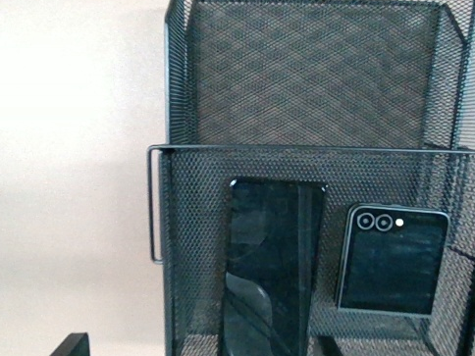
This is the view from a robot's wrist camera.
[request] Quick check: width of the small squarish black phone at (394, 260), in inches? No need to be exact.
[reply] Around 3 in, I'd say.
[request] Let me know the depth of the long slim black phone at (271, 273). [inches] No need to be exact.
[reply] It's about 11 in away.
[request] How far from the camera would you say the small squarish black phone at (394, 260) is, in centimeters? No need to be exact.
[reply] 28 cm from the camera.
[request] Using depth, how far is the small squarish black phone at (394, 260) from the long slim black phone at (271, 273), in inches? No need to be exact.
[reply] The distance is about 4 in.
